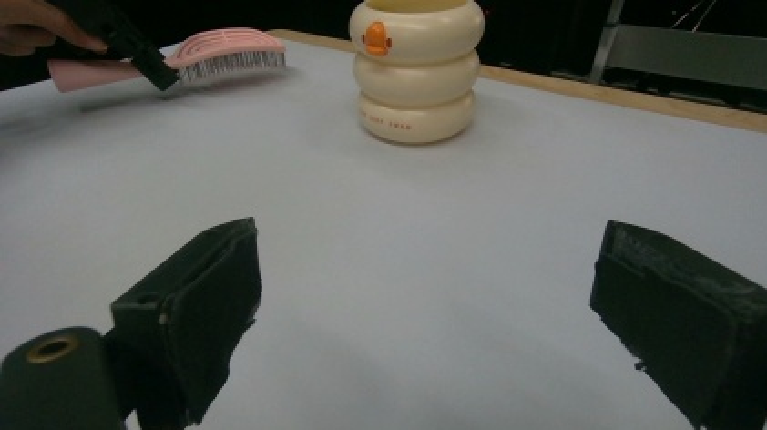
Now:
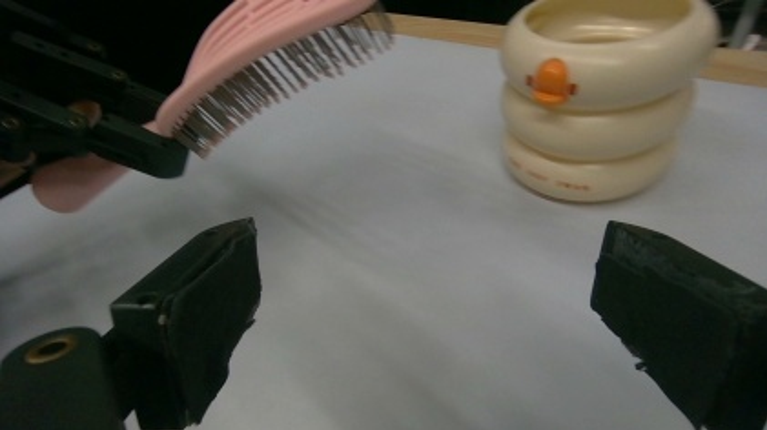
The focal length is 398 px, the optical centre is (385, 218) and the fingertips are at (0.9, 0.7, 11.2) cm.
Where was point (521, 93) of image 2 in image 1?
[362, 53]
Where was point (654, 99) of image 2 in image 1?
[448, 58]
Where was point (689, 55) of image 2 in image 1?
[466, 28]
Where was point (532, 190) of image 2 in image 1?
[379, 137]
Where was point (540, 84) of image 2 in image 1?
[369, 40]
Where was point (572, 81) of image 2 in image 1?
[389, 36]
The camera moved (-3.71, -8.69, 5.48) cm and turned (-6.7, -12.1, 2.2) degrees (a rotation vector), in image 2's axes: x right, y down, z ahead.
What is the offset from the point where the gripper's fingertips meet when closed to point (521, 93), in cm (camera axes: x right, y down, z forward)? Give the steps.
Same point in image 1: (362, 53)
Lens distortion: small
Corrected for the turn = (362, 53) rotated by (6.7, 12.1, -2.2) degrees = (440, -7)
Parallax in y = -7 - 93 = -100 px
Pixels from centre = -7 - 218 = -225 px
Depth = (focal length * move down - pixels from centre * move ahead) / parallax = (398 * (-8.69) - (-225) * 5.48) / (-100) = (-3458.62 - (-1233)) / (-100) = -2225.62 / (-100) = 22.3 cm
Right of the camera = (x - centre x) * depth / focal length = (521 - 385) * 22.3 / 398 = 7.6 cm
Down from the camera = (y - centre y) * depth / focal length = (93 - 218) * 22.3 / 398 = -7.0 cm
From the fingertips = (right, down, depth) - fingertips = (7.6, -7.0, 22.3) - (0.9, 0.7, 11.2) = (6.7, -7.7, 11.1) cm
Between the fingers? no
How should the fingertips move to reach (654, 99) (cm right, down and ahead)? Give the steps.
Same point in image 1: (448, 58)
Lens distortion: small
Corrected for the turn = (448, 58) rotated by (6.7, 12.1, -2.2) degrees = (537, -15)
Parallax in x = 537 - 654 = -117 px
Pixels from centre = 537 - 385 = 152 px
Depth = (focal length * move right - pixels from centre * move ahead) / parallax = (398 * (-3.71) - 152 * 5.48) / (-117) = (-1476.58 - 832.96) / (-117) = -2309.54 / (-117) = 19.7 cm
Right of the camera ~ 13.5 cm
Down from the camera ~ -6.0 cm
From the fingertips = (right, down, depth) - fingertips = (13.5, -6.0, 19.7) - (0.9, 0.7, 11.2) = (12.6, -6.7, 8.5) cm
Between the fingers? no
